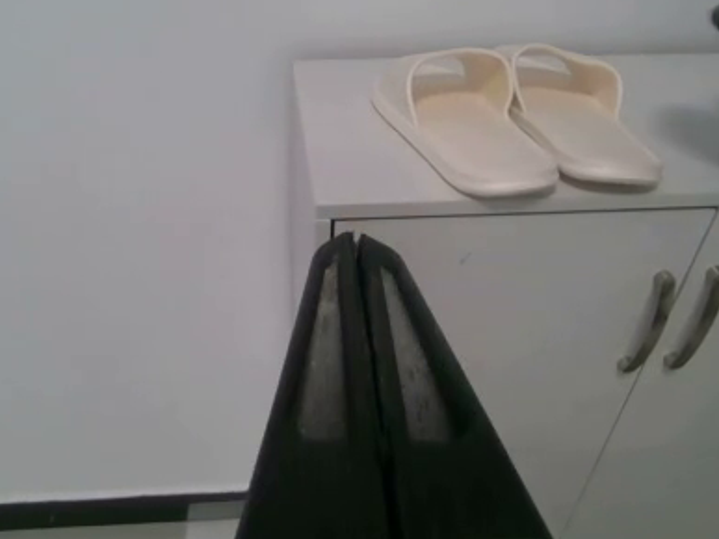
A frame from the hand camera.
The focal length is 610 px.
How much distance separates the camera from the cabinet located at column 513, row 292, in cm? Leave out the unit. 37.3
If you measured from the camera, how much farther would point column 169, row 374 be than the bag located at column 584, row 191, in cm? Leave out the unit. No bag visible.
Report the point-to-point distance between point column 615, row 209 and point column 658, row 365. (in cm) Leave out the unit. 15.0
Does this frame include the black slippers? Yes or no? No.
